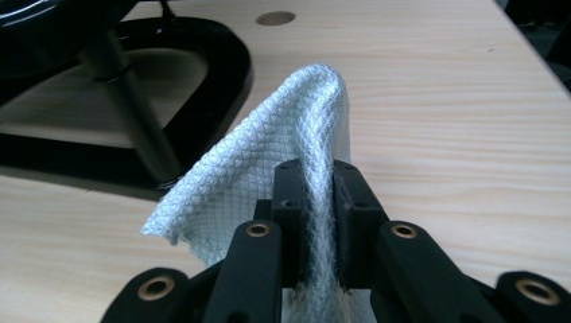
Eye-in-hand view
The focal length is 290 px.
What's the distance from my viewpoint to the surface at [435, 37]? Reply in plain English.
The z-distance from the camera to the surface at [435, 37] is 11.3 in.
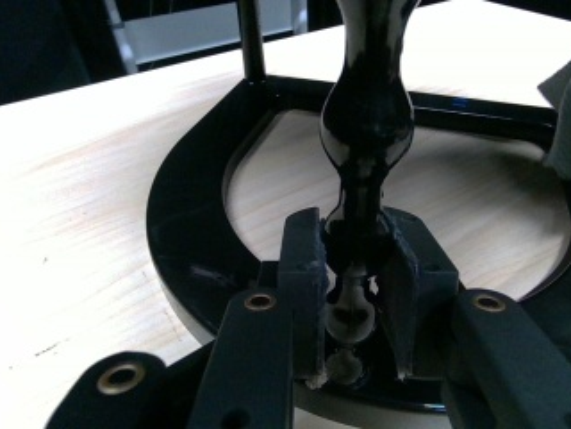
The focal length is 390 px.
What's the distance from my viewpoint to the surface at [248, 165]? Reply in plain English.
The z-distance from the camera to the surface at [248, 165] is 9.7 in.
